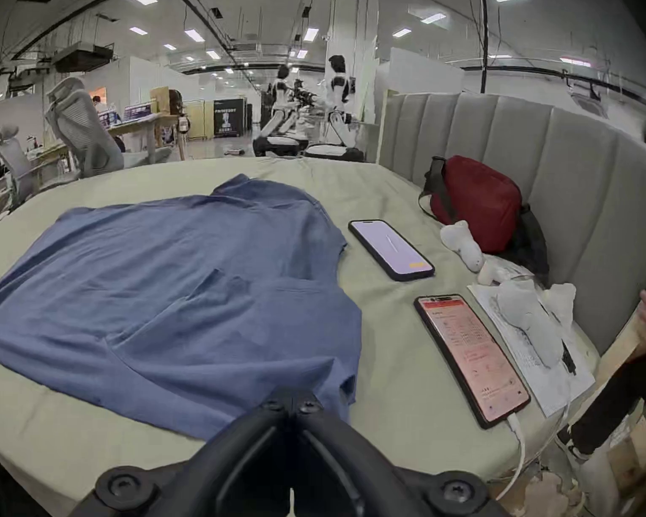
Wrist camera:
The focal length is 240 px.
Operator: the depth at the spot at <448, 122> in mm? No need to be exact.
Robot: About 607 mm from the camera.
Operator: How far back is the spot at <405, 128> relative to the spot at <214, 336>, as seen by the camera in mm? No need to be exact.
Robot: 649 mm more distance.
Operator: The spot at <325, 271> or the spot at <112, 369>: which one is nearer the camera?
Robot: The spot at <112, 369>, I think.
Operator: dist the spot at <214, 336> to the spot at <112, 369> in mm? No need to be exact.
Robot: They're about 100 mm apart.
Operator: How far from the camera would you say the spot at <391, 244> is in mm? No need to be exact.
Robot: It's about 373 mm away.
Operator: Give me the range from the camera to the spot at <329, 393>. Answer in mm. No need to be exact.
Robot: Approximately 148 mm.
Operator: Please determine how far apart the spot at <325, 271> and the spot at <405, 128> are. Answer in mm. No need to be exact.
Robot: The distance is about 826 mm.
